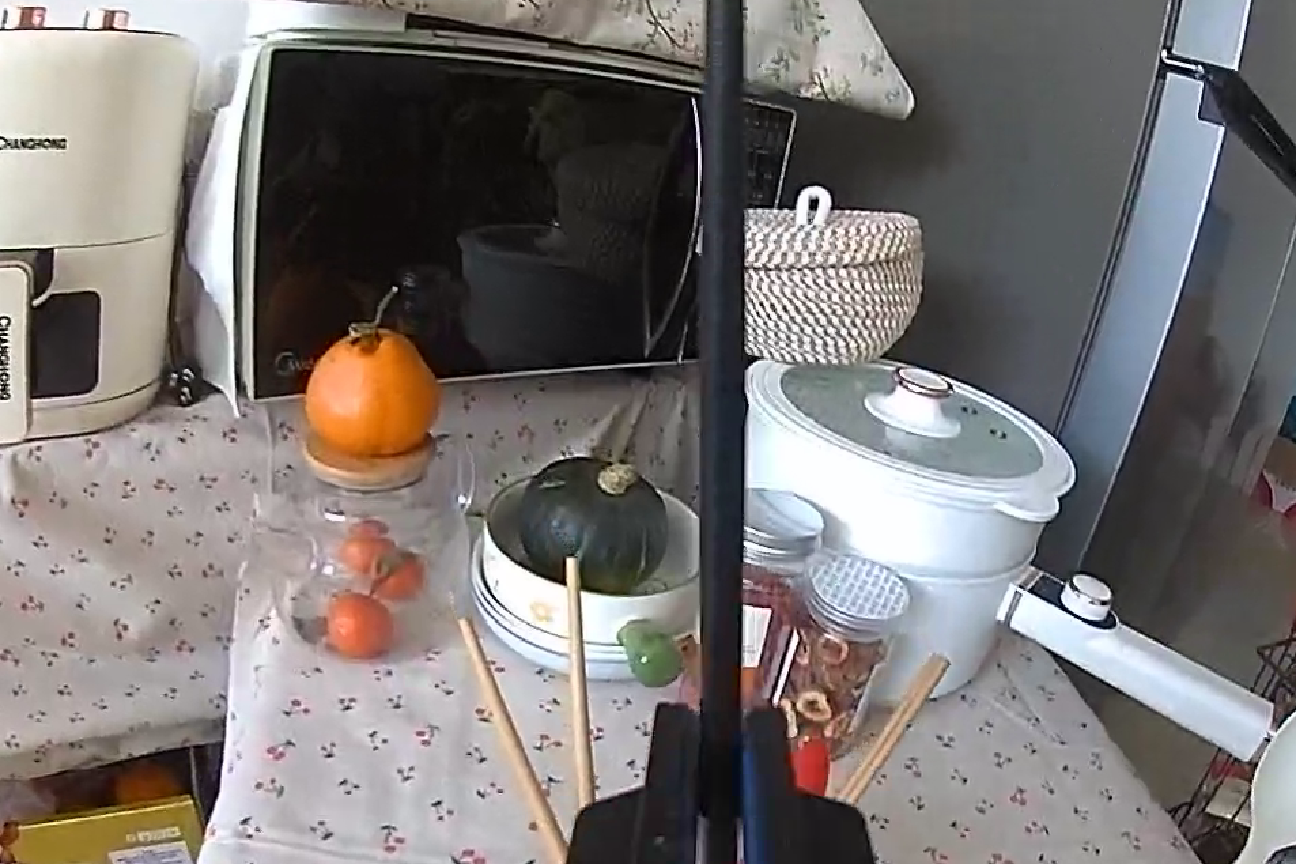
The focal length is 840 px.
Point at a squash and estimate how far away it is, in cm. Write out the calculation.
Location: (590, 508)
Edge pixels: (518, 505), (667, 542)
Span in the image = sqrt((667 - 518)^2 + (542 - 505)^2) = 154 px
Actual span: about 9.8 cm
Depth = focal length * actual span / span in the image = 840 * 9.8 / 154 = 53.5 cm
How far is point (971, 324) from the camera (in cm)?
77.8
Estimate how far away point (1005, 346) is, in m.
0.756
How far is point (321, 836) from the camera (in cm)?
36.8
